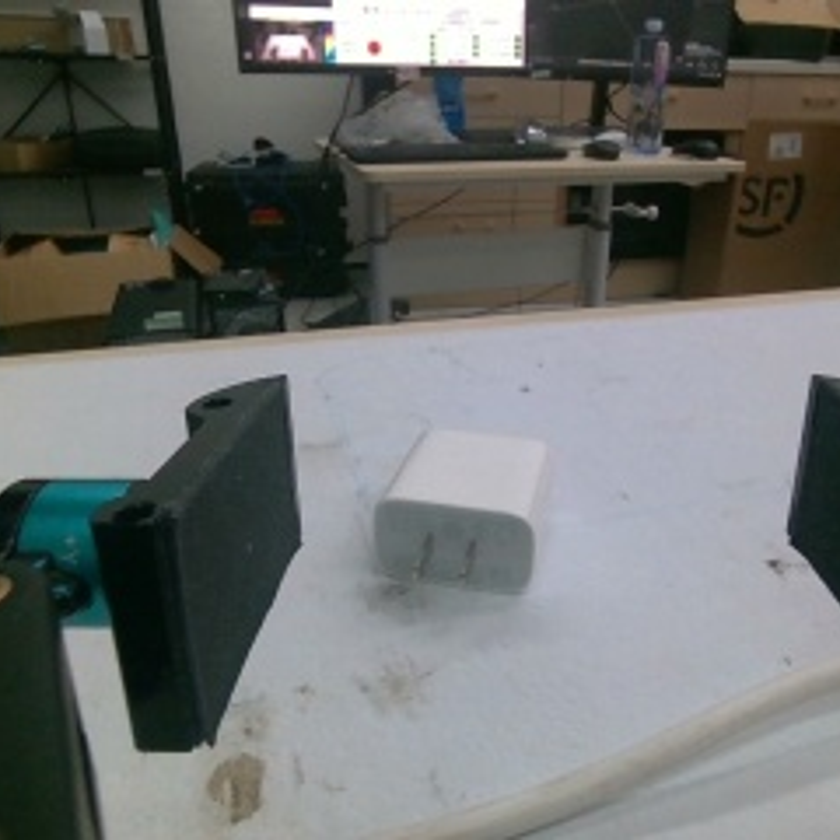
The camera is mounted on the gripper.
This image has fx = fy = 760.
Prompt: Teleop here, how wide is the plug block at (463, 509) so I can set the jaws? In metres, please.
Response: 0.044 meters

Prompt: camera to the plug block at (463, 509) distance pls
In metres, please.
Response: 0.215 meters

